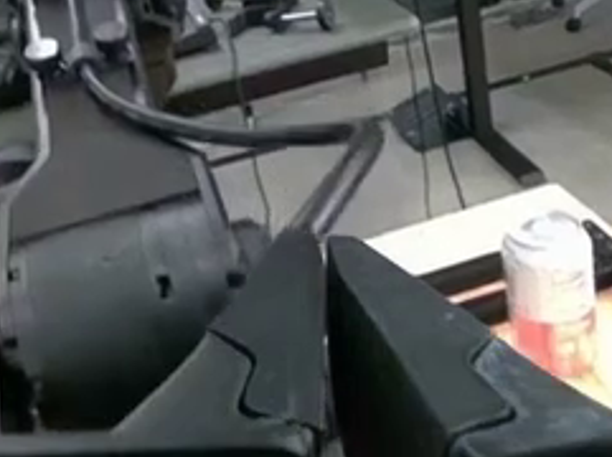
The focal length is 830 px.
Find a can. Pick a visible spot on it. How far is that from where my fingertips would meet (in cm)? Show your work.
Where the fingertips would meet: at (342, 261), depth ≈ 10.9 cm
Can: at (547, 260), depth ≈ 60.7 cm
Ahead = object depth - fingertip depth = 60.7 - 10.9 = 49.8 cm
Right of the fingertips ≈ 20.0 cm
Down from the fingertips ≈ 8.4 cm
Straight-line distance = sqrt(ahead^2 + right^2 + down^2) = sqrt(49.8^2 + 20.0^2 + 8.4^2) = 54.3 cm
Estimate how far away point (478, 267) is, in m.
0.77
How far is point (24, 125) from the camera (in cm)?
121.6
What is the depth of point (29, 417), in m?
0.20
